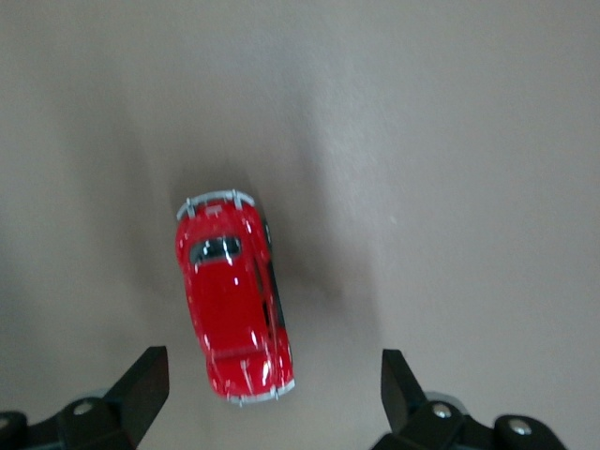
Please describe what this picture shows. The picture shows a red toy car seen from above on a plain grey surface, with two black gripper fingers at the lower edge.
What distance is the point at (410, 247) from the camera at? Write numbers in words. Twenty-one centimetres.
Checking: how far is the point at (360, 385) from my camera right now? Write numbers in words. Twenty-two centimetres.
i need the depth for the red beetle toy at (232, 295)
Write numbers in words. Seventeen centimetres.
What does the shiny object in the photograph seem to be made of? It appears to be made of painted metal or hard plastic.
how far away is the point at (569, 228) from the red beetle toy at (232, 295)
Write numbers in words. Twenty centimetres.
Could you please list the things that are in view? A red toy car, a plain grey surface and two black gripper fingers are in view.
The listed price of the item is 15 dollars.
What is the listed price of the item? 15 dollars.
